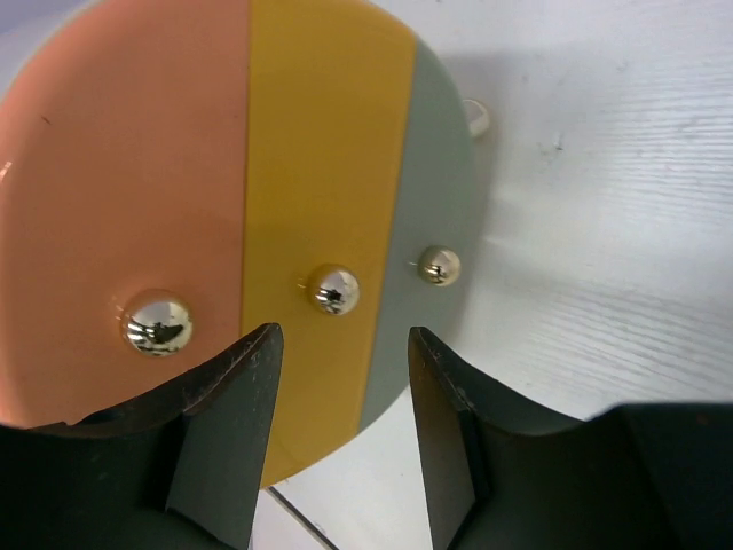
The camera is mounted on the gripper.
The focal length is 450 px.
The estimated depth of the point at [255, 484] from the camera is 11.5 cm.
The estimated depth of the point at [46, 105] from the camera is 12.2 cm.
The estimated depth of the point at [282, 222] from the camera is 17.4 cm.
The estimated depth of the point at [68, 80] from the camera is 12.3 cm.
